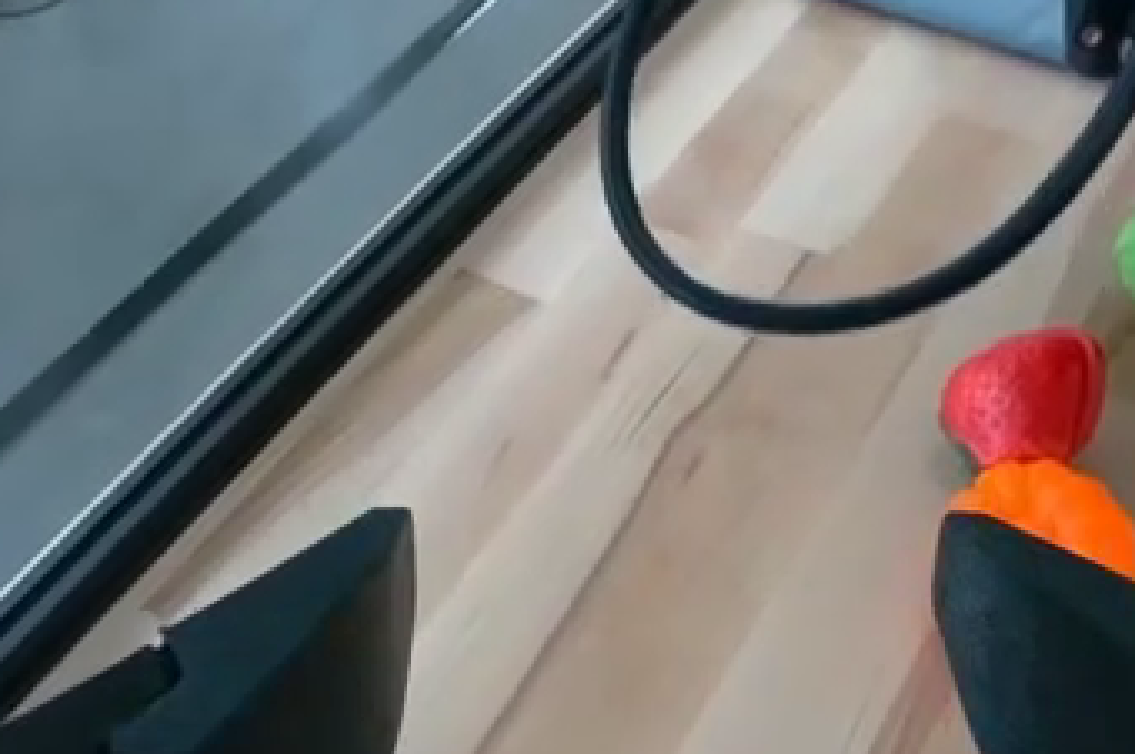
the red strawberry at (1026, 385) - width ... 44 millimeters.
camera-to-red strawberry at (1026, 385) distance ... 312 millimeters.
